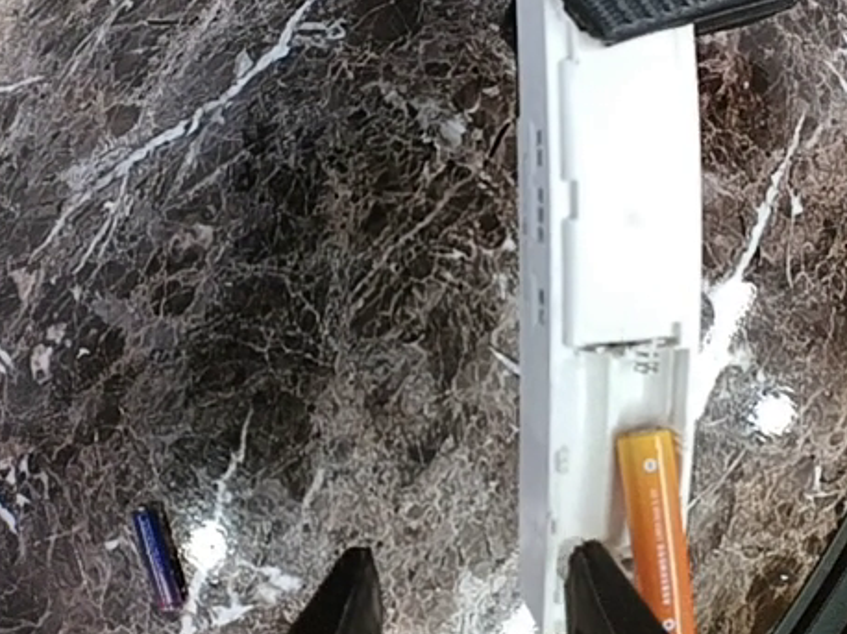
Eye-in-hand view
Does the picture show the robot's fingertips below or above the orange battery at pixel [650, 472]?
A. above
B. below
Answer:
B
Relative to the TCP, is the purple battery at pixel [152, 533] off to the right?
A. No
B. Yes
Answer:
A
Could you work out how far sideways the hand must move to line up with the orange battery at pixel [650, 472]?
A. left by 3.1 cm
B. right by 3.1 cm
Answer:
B
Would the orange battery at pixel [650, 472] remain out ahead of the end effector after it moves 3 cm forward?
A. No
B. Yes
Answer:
A
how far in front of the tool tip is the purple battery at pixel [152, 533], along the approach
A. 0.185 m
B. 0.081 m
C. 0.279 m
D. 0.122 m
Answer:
B
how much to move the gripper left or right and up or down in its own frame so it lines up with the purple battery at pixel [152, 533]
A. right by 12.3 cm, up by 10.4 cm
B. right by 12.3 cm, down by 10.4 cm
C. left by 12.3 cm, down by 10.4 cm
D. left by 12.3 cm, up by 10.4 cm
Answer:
C
